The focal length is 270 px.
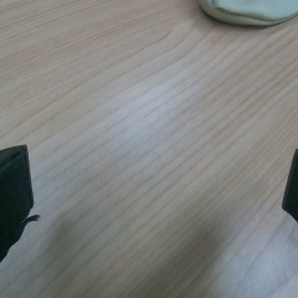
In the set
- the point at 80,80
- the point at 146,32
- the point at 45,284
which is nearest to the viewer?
the point at 45,284

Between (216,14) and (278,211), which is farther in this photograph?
(216,14)

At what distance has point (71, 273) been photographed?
0.103 m

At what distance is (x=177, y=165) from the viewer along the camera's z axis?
0.132m

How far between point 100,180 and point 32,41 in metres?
0.098

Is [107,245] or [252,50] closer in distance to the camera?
[107,245]

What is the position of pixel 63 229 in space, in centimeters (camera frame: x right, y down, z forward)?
(-3.6, 3.4, 11.1)

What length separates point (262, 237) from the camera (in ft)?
0.395

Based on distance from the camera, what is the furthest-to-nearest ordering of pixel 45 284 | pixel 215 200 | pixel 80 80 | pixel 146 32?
pixel 146 32, pixel 80 80, pixel 215 200, pixel 45 284

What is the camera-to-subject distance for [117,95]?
0.147 metres

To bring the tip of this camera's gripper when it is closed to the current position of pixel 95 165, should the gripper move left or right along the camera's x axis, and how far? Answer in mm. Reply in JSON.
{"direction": "left", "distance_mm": 28}

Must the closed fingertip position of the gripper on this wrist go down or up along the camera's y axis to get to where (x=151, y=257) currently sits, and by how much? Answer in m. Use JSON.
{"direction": "down", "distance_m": 0.037}

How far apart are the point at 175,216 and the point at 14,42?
0.445ft

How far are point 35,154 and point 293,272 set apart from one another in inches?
4.90

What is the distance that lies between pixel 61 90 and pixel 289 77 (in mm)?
137

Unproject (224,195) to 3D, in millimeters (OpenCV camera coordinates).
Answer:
(35, 22, 127)

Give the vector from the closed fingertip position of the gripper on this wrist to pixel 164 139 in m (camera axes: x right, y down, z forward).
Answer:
(0.005, -0.012, 0.024)

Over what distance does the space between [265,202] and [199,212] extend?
0.106 feet

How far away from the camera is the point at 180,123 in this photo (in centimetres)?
14.3

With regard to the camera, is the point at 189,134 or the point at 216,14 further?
the point at 216,14

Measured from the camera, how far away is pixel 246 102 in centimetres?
15.6

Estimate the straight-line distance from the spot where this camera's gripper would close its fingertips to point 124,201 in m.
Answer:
0.022

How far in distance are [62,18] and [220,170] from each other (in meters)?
0.135

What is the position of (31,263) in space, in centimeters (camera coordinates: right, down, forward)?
(-4.6, 4.5, 10.3)

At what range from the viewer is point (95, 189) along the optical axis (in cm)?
12.0

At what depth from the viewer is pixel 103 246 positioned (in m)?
0.110

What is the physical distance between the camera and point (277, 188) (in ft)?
0.437
